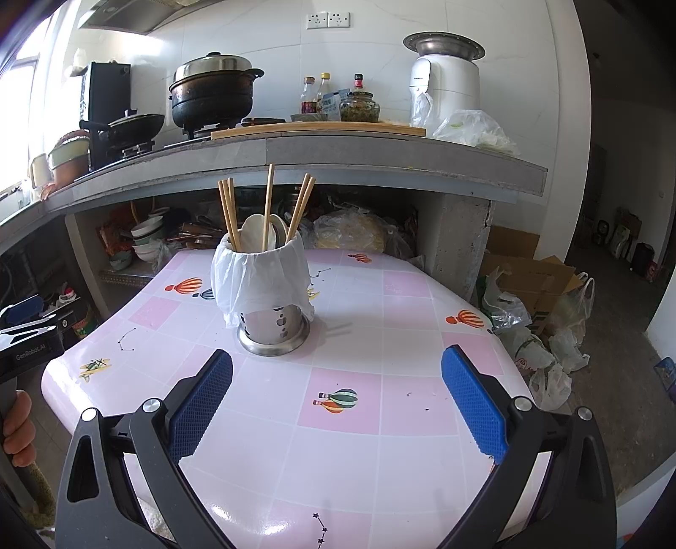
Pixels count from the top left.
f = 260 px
<question>Please tell me whether pixel 418,333 or pixel 398,102 is farther from the camera.</question>
<answer>pixel 398,102</answer>
<question>distance camera pixel 436,446
Use centimeters.</question>
<answer>24.1</answer>
<question>what is distance of pixel 313,336 to the camera
Use centimeters.</question>
<answer>40.6</answer>
<question>camera to pixel 377,98 distance pls
Use centimeters.</question>
<answer>81.7</answer>
<question>Could you check if pixel 343,348 is closer to the camera than 77 centimeters?</question>
<answer>yes</answer>
